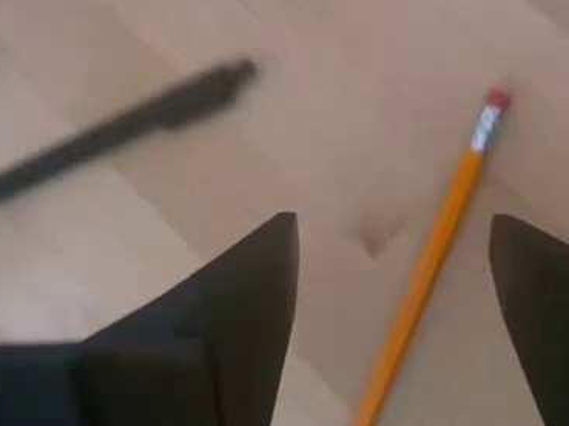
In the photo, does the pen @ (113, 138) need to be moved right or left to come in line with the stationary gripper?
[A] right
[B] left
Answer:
[A]
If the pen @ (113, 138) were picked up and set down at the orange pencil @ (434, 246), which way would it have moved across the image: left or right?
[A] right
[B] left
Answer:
[A]
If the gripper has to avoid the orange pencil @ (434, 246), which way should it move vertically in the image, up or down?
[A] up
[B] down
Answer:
[A]
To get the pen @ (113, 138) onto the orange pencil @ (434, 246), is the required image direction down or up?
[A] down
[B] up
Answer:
[A]
